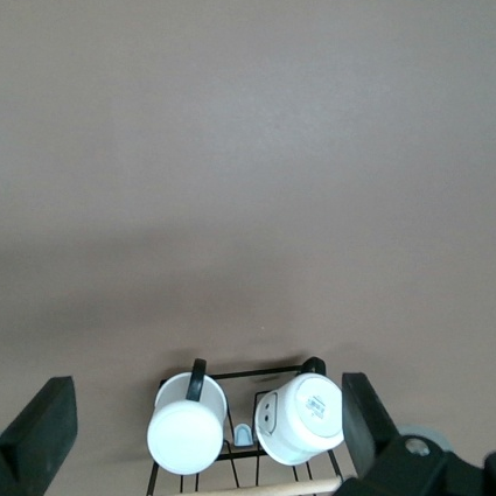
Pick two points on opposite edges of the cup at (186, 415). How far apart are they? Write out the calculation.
Real size ~ 8.4 cm
Edges: (155, 408), (223, 425)
Size in the image = sqrt((223 - 155)**2 + (425 - 408)**2) = 70 px
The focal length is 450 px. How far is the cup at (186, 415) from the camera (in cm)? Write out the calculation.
Depth = focal length * real size / size in the image = 450 * 8.4 / 70 = 54.0 cm
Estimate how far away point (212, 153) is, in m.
0.620
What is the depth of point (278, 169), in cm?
62.6
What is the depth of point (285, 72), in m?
0.610
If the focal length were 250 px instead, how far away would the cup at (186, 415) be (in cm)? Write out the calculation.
Depth = focal length * real size / size in the image = 250 * 8.4 / 70 = 30.0 cm
